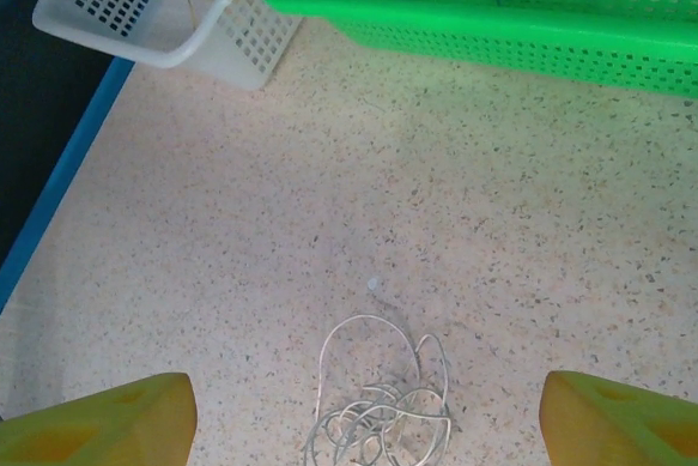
Where do I need to move, side to side and up and down, to be pointing at the green basket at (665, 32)? I need it in mm. Use a full sentence.
In the plane at right angles to the fingers, the tool must move to align with the green basket by 121 mm right and 58 mm up.

How far is the green basket in front of your fingers, counting only the gripper's forward direction? I need it in mm. Use a full sentence.
Along the gripper's pointing direction, the green basket lies ahead of the fingertips by 134 mm.

